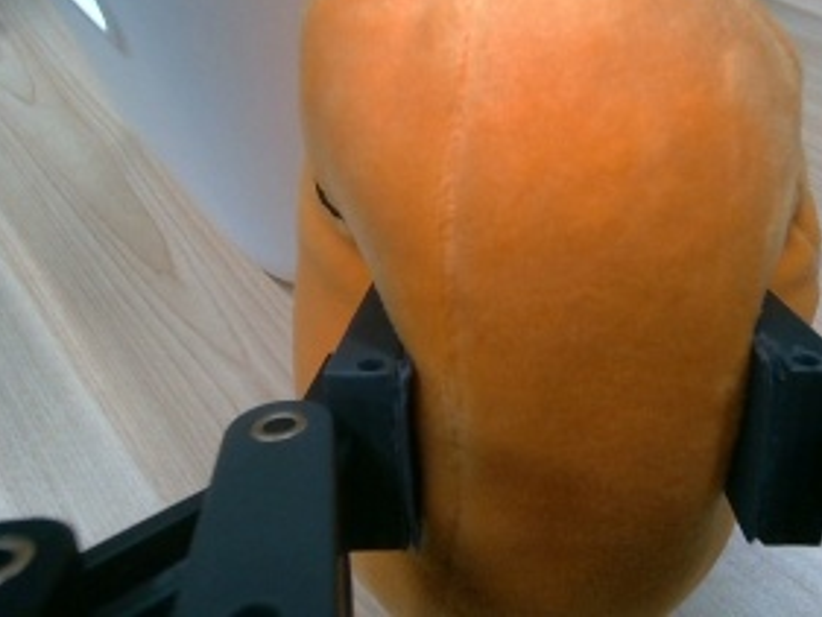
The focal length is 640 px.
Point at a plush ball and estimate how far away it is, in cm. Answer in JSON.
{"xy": [554, 252], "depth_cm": 6.6}
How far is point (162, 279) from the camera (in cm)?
21.9
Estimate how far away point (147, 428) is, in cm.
18.3
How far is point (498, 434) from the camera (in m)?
0.073
